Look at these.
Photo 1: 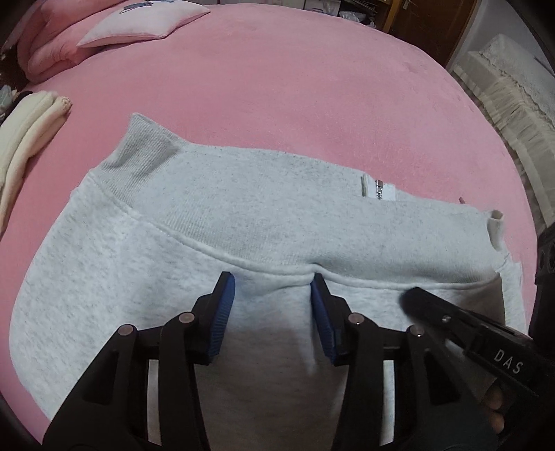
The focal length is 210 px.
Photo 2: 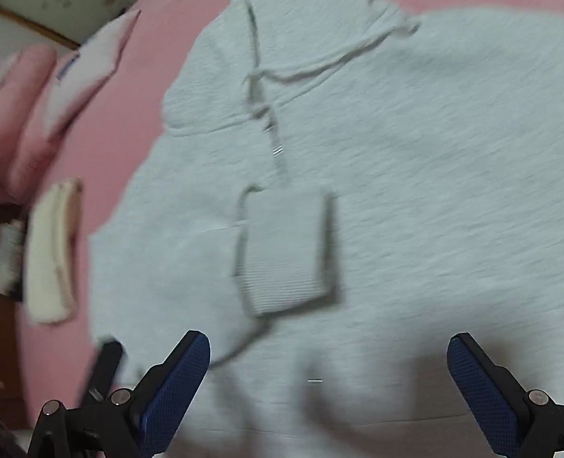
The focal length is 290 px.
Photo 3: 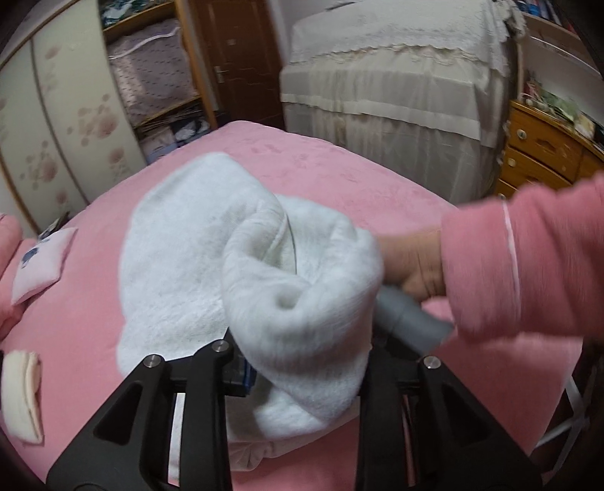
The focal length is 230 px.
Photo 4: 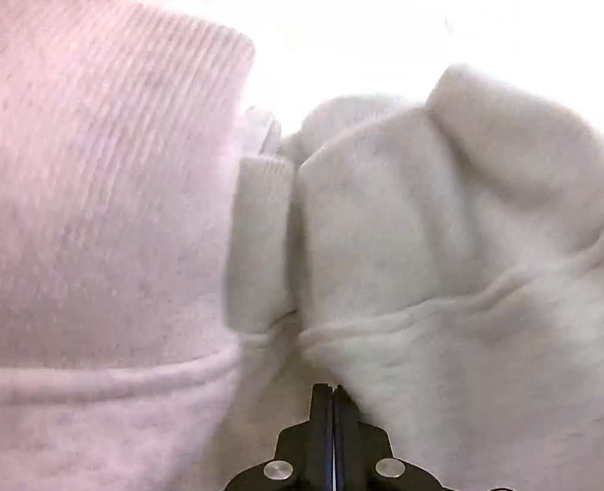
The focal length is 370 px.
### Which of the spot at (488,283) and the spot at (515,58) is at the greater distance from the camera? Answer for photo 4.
The spot at (515,58) lies farther out.

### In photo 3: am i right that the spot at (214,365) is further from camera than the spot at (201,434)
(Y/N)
Y

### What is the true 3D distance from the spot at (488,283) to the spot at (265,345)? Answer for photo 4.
~0.075m

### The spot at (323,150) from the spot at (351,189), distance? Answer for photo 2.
About 0.049m apart.

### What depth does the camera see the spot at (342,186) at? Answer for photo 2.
About 0.247m from the camera.

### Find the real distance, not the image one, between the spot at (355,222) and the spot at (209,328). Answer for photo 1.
Roughly 0.122m in a straight line.

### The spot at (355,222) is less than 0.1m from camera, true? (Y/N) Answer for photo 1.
N

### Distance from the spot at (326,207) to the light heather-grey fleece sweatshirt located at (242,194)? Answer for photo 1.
It comes to 0.064m.

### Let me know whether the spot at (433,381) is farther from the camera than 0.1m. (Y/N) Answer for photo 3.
N

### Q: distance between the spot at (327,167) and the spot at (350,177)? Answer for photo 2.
My estimate is 0.024m.

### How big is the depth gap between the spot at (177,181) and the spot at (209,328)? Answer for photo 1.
Around 0.076m, I think.

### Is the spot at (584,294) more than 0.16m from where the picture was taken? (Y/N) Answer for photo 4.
N

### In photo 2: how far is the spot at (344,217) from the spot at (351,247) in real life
Best guess: 0.027m.

